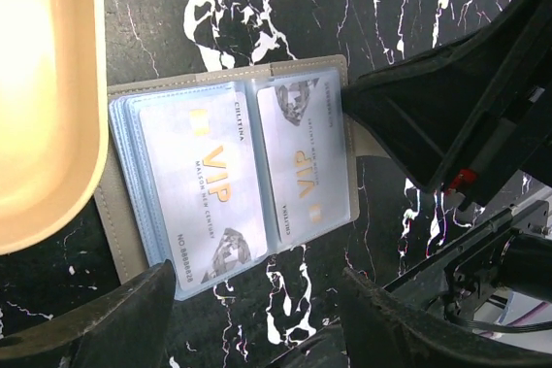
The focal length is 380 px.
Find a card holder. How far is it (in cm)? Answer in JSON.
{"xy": [176, 127], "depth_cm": 16.5}
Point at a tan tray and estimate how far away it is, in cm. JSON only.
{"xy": [31, 132], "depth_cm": 14.3}
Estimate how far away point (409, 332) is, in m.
0.08
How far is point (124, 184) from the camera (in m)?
0.17
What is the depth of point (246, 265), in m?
0.20
